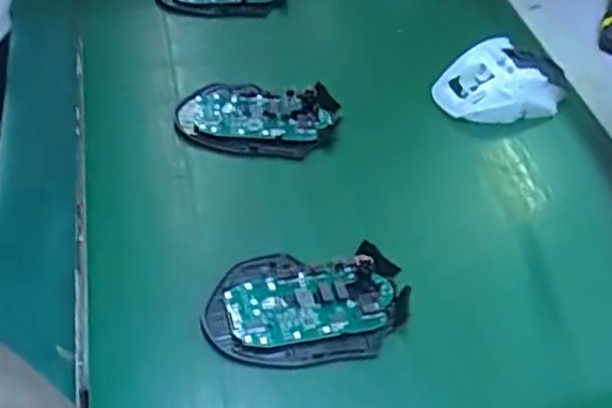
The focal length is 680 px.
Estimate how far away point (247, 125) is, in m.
0.493
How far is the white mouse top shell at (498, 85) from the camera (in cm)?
54.4
